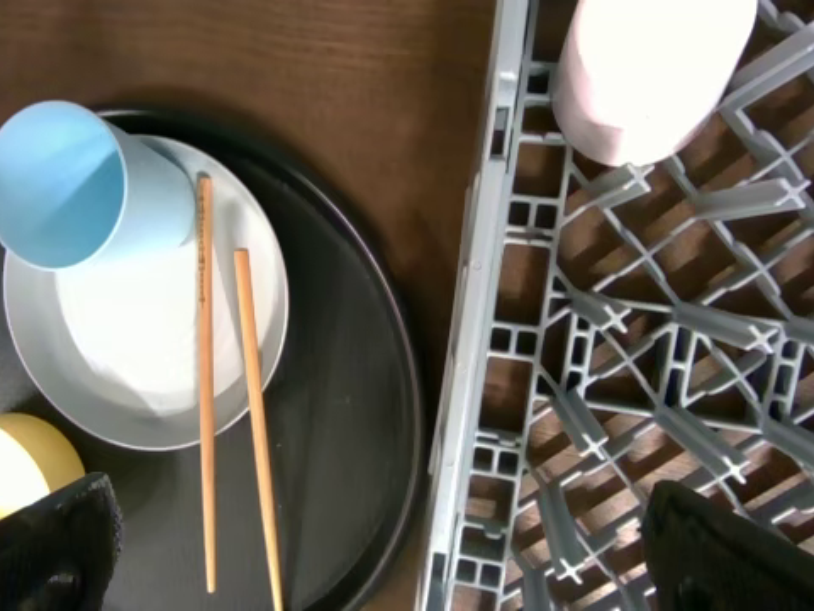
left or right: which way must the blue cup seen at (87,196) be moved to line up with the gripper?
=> right
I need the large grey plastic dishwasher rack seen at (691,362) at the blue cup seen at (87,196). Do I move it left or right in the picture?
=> left
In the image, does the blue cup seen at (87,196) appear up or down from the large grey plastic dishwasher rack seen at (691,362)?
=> up
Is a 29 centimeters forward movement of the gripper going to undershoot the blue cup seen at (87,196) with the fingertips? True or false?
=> false
